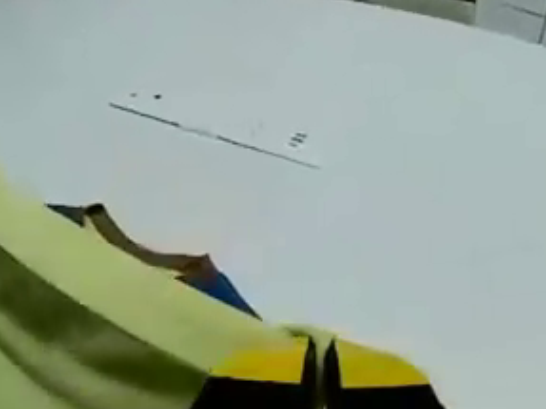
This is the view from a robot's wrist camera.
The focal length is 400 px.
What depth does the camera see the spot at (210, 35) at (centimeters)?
64.9 cm
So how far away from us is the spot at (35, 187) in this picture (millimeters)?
358 mm
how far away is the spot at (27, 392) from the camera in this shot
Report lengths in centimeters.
18.9 cm
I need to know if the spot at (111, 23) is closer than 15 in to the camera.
no
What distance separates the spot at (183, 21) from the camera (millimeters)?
711 mm
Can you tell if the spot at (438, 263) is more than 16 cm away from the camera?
yes
